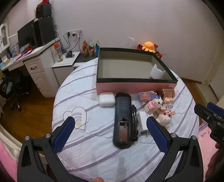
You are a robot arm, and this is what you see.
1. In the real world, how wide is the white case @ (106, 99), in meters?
around 0.042 meters
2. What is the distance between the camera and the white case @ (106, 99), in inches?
around 8.8 inches
